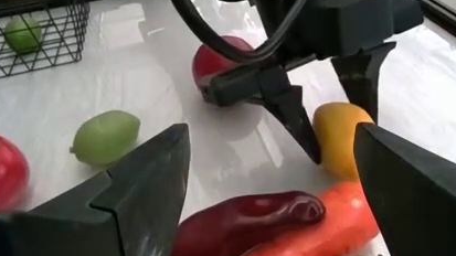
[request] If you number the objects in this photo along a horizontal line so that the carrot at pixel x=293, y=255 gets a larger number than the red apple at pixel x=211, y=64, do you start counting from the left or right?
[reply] left
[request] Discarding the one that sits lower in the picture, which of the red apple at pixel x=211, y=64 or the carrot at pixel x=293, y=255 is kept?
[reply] the red apple
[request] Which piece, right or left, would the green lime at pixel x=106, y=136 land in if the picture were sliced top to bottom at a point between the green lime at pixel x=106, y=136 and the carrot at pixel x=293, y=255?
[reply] left
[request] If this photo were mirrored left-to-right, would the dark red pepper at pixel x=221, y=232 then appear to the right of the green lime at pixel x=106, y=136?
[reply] no
